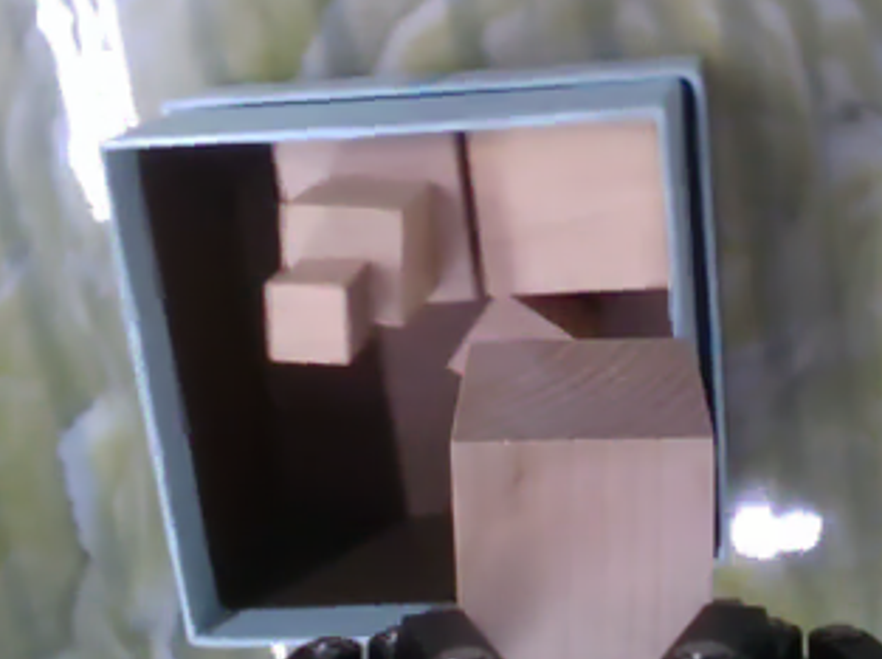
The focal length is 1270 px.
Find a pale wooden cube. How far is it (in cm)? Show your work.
Position in the image: (629, 454)
Edge pixels: (455, 508), (714, 508)
Size in pixels = 714 − 455 = 259 px
Physical size ≈ 3.4 cm
Distance = focal length × physical size / size in pixels = 1270 × 3.4 / 259 = 16.7 cm
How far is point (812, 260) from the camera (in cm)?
38.7
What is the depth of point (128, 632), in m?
0.457
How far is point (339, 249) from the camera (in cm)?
30.9
